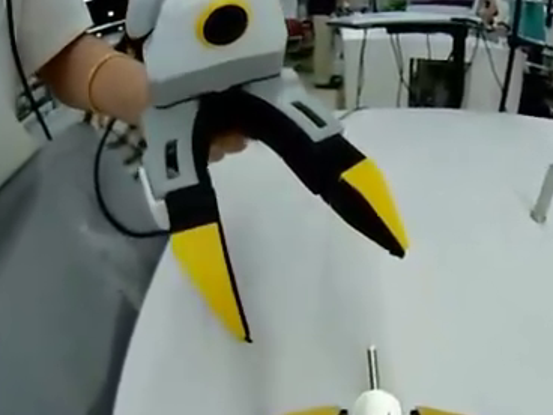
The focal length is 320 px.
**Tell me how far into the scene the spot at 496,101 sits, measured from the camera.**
157.7 centimetres

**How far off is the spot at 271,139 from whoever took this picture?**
18.1 centimetres

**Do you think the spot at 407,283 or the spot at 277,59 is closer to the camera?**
the spot at 277,59

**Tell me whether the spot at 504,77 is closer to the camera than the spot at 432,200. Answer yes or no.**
no

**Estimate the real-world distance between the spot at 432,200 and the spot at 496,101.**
187.0 centimetres

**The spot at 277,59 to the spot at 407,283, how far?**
17.5 centimetres

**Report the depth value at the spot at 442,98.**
188.5 centimetres

